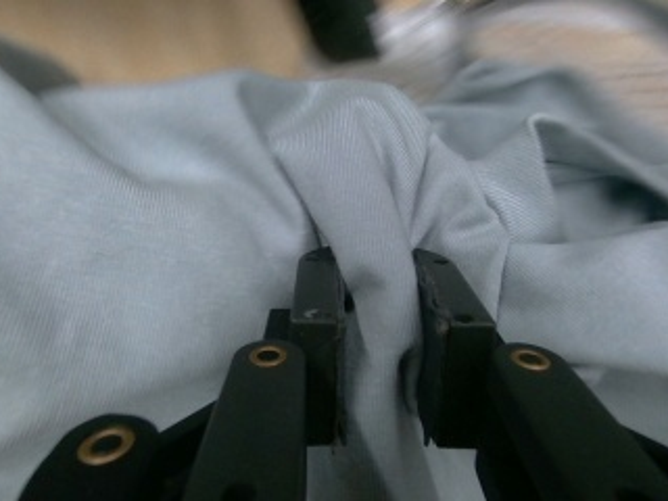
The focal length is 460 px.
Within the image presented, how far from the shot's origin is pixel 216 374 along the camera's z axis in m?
0.115

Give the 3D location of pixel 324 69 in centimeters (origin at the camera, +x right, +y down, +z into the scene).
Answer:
(-0.3, -6.5, 16.2)

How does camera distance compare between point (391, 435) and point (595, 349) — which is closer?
point (391, 435)

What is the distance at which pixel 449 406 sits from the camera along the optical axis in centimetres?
7.6

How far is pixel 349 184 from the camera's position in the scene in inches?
4.53

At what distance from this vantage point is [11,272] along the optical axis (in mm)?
111

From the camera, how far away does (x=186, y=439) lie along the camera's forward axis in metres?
0.063

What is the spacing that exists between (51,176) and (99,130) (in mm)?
25

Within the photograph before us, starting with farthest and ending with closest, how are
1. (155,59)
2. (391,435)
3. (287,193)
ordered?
(155,59) → (287,193) → (391,435)

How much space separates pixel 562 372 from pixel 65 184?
121 mm

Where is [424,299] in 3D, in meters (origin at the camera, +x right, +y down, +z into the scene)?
(0.018, 0.010, 0.090)

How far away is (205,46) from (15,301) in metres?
0.115

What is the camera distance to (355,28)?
14.3 cm

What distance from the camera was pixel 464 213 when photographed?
0.132m

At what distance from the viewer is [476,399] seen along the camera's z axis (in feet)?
0.249

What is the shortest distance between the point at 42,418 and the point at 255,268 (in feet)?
0.196

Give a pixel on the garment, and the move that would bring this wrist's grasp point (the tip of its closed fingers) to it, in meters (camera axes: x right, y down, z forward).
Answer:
(97, 259), offset (-0.066, -0.004, 0.000)

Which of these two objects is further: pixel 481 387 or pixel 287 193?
pixel 287 193
